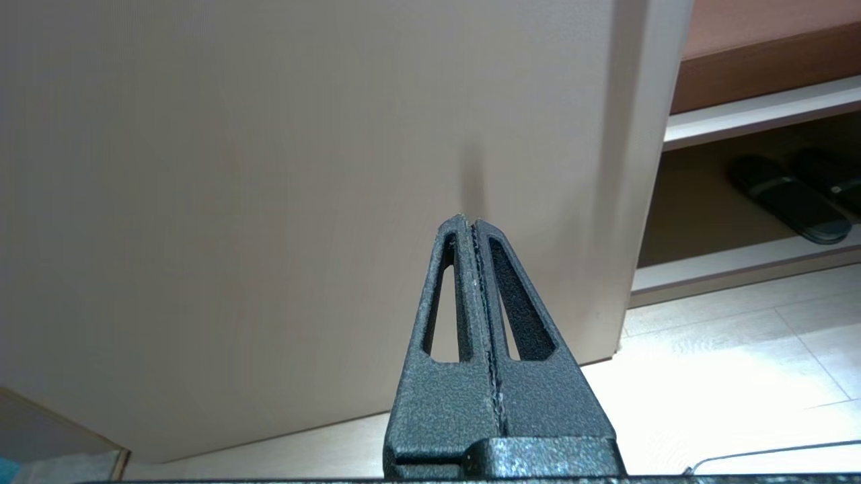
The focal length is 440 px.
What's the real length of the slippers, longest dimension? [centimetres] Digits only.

26.6

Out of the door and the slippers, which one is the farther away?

slippers

